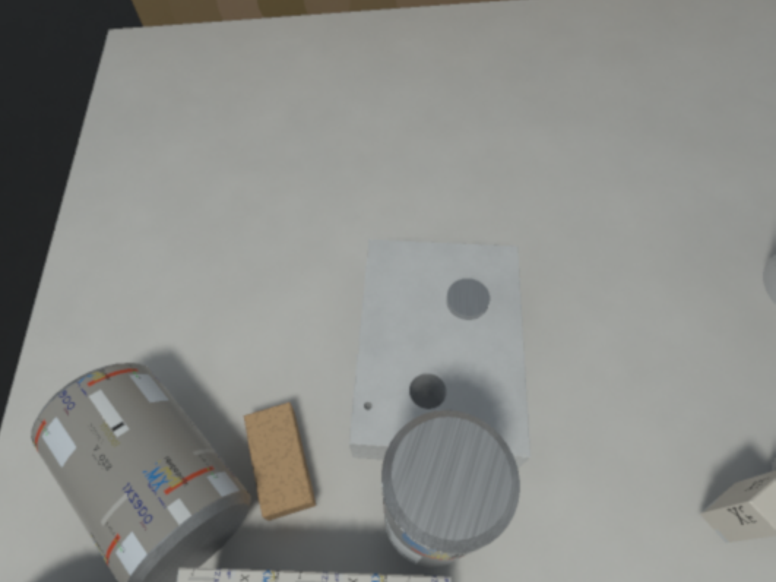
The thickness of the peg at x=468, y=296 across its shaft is 2.7 cm.
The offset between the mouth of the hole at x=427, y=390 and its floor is 3.6 cm.
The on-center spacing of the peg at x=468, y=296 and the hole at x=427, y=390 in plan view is 6.7 cm.
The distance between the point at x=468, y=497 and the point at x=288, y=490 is 14.6 cm.
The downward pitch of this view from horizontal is 60 degrees.
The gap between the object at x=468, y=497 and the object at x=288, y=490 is 4.2 cm.
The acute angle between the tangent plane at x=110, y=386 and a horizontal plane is 29 degrees.
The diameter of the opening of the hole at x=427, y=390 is 2.2 cm.
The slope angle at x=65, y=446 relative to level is 27 degrees.
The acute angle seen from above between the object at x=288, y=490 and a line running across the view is 73 degrees.
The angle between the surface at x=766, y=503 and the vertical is 89 degrees.
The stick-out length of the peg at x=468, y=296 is 0.6 cm.
